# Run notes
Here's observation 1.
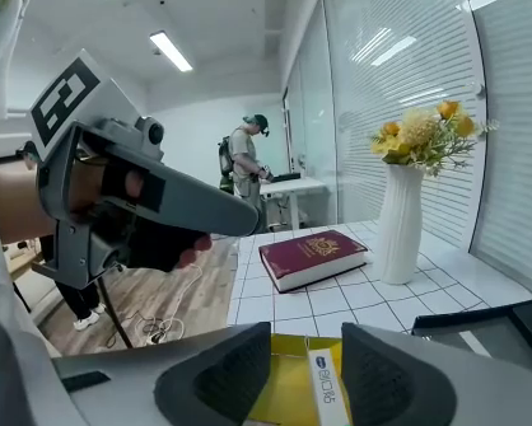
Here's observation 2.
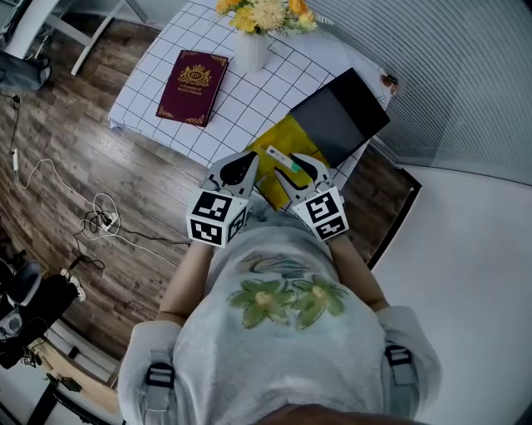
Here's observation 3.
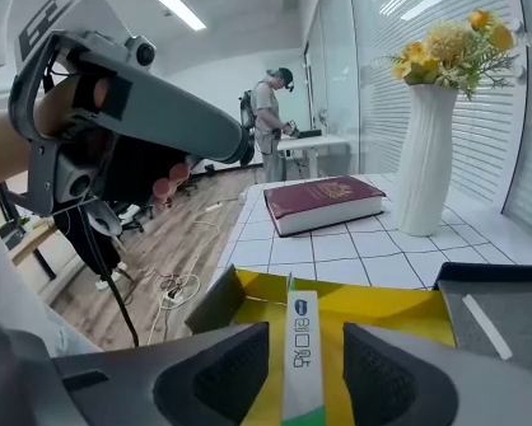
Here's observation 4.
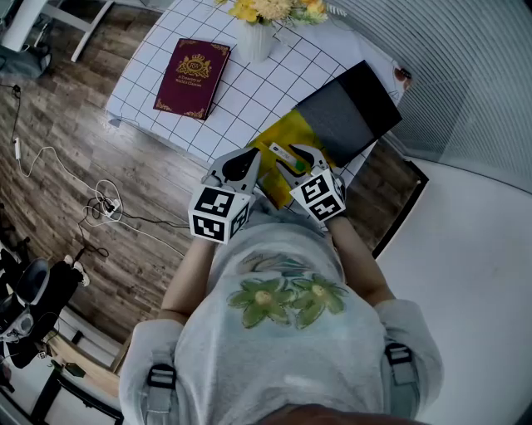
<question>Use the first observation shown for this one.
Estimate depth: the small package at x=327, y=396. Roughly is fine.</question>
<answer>11 cm</answer>
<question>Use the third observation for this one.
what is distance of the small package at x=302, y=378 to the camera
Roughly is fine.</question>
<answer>8 cm</answer>
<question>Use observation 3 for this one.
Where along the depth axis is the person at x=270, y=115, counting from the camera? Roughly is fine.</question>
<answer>190 cm</answer>
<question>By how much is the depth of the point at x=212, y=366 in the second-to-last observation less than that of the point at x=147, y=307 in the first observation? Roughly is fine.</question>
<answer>145 cm</answer>
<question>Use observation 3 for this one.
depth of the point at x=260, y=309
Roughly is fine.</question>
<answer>21 cm</answer>
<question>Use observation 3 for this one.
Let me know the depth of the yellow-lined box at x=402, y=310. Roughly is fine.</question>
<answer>14 cm</answer>
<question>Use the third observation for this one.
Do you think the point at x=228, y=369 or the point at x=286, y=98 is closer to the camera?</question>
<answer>the point at x=228, y=369</answer>
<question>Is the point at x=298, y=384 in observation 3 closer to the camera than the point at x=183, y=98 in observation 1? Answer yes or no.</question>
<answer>yes</answer>
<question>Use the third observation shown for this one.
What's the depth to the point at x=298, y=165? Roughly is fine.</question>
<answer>269 cm</answer>
